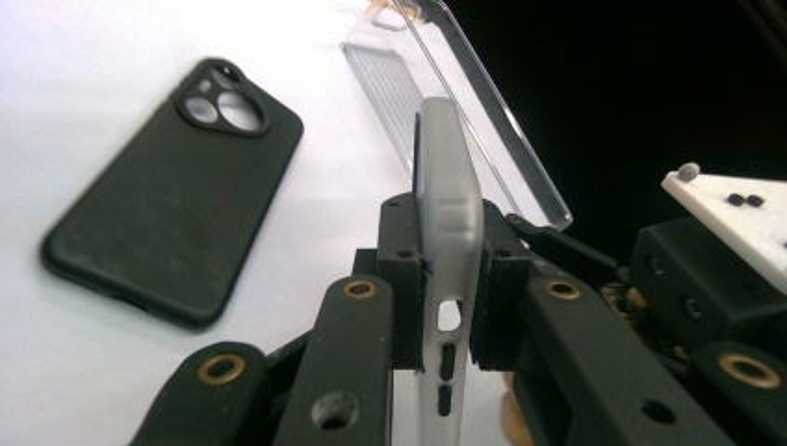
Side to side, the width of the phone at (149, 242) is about 7.7 cm.
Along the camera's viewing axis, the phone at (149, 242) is 18.4 cm out.
